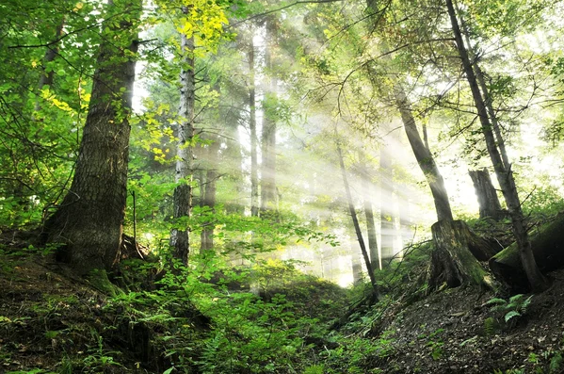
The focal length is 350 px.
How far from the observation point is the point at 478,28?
6.49 m

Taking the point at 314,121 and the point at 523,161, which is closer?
the point at 523,161

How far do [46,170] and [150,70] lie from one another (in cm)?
251

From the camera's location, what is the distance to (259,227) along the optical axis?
236 inches

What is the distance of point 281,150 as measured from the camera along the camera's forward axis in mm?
23340

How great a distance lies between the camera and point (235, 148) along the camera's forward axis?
1805 centimetres

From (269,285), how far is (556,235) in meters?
8.37

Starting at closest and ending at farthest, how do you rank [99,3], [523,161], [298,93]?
1. [99,3]
2. [523,161]
3. [298,93]

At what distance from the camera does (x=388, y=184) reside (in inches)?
694

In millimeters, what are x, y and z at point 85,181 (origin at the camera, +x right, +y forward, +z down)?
(-2814, 4954, -81)

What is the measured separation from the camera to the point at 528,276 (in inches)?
204

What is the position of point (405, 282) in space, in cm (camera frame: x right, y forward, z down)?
(355, 994, 273)

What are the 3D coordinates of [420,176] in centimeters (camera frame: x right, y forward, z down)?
(718, 1793, -54)

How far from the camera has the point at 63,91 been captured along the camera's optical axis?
15.2 ft

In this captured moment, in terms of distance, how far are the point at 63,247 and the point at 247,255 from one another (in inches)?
99.1

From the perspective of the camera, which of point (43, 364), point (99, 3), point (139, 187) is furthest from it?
point (139, 187)

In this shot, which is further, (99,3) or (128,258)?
(128,258)

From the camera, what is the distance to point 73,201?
4551 mm

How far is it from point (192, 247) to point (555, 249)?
45.5 ft

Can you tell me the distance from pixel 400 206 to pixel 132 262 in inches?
714

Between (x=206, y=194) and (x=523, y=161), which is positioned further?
(x=206, y=194)

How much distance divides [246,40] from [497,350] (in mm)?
15606

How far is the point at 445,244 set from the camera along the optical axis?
25.4 ft
